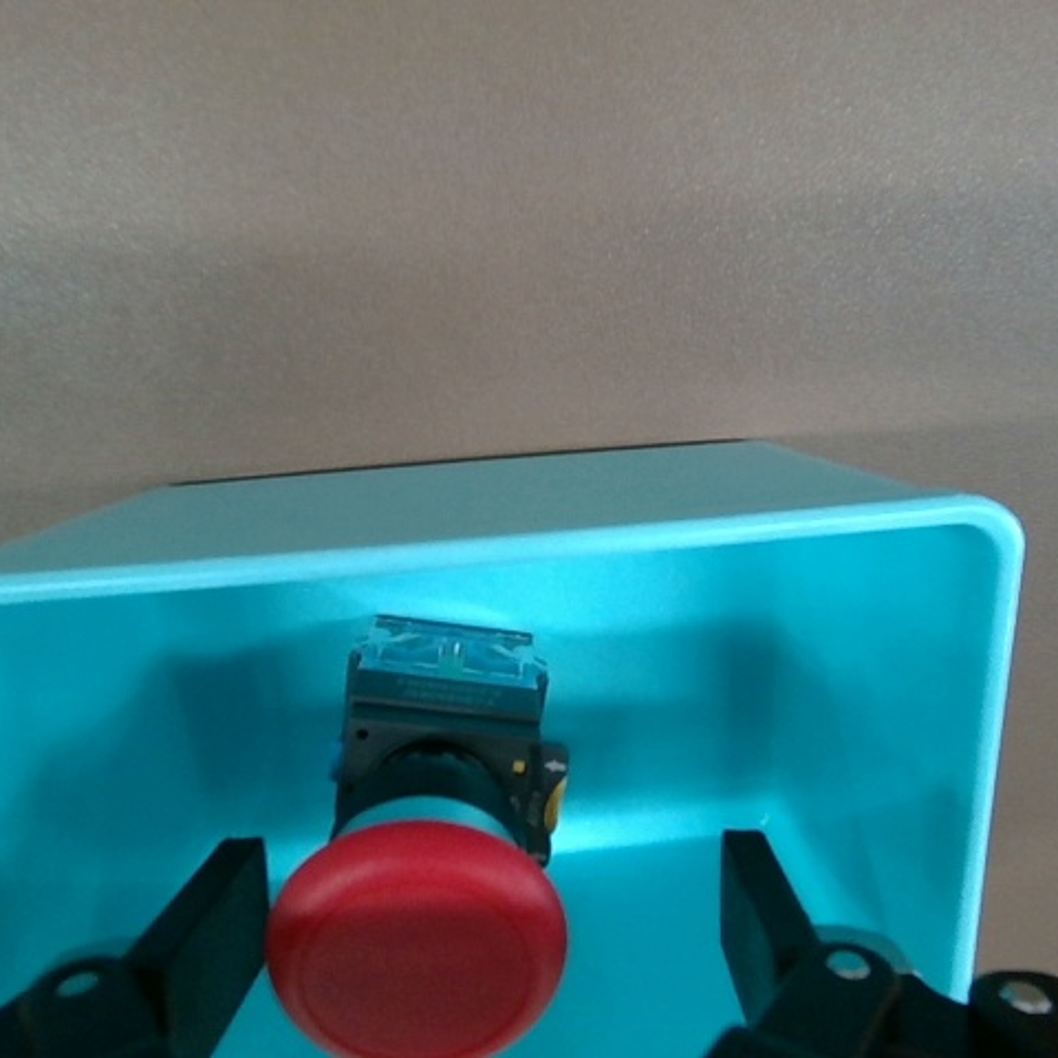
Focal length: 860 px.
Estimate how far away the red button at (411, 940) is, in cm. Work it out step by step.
Physical size ≈ 3.7 cm
Edge pixels: (267, 940), (565, 940)
Size in pixels = 565 - 267 = 298 px
Distance = focal length × physical size / size in pixels = 860 × 3.7 / 298 = 10.7 cm
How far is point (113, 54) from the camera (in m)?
0.14
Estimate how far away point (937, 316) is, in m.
0.17
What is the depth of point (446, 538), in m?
0.10
